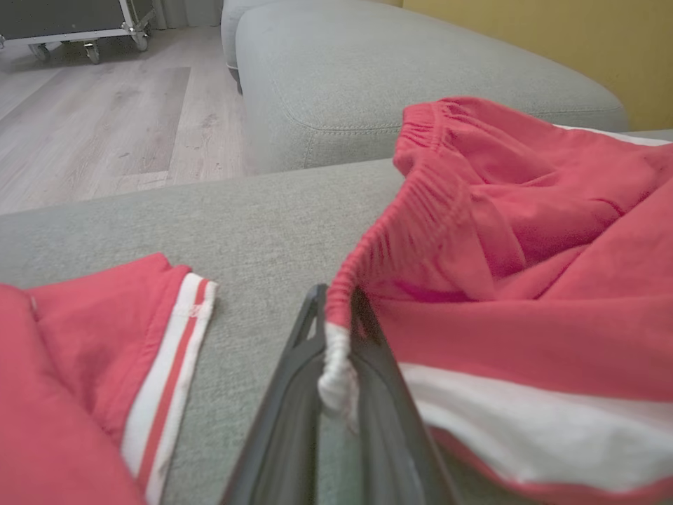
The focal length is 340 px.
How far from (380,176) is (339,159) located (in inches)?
7.36

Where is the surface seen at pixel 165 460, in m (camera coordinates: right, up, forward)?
(-0.049, -0.060, 0.094)

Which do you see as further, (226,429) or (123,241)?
(123,241)

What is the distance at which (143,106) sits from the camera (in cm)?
140.1

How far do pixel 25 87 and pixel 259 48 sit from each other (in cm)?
167.9

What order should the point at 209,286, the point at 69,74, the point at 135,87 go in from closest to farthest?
1. the point at 209,286
2. the point at 135,87
3. the point at 69,74

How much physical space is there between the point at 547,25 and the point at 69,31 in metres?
2.279

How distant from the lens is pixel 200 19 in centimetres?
278.8

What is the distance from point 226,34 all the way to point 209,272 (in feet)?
5.100

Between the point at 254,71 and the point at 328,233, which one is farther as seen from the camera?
the point at 254,71

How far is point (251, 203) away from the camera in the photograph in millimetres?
216

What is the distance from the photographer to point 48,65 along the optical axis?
1928 mm

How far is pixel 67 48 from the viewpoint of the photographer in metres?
2.112

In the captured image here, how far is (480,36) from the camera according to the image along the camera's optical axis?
29.36 inches

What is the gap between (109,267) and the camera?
16.5 centimetres

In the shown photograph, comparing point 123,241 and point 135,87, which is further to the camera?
point 135,87

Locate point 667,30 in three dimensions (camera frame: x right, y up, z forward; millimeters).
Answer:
(496, 334, 495)

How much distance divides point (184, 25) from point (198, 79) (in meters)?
1.582

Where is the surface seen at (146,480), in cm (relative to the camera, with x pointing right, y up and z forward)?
(-5.2, -6.2, 8.8)

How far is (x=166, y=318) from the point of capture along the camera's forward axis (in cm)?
12.9

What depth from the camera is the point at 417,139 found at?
0.506ft

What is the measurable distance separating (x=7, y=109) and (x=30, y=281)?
6.115 ft

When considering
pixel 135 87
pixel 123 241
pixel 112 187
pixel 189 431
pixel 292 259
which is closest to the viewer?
pixel 189 431
